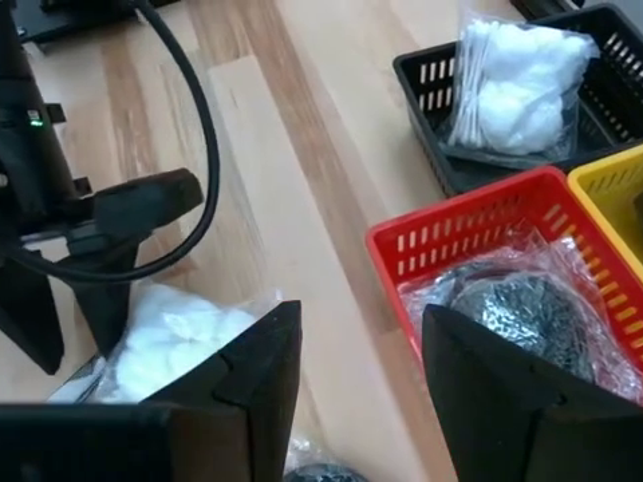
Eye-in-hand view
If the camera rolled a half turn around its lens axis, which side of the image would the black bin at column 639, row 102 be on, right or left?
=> left
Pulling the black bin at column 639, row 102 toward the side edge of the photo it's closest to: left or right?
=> right
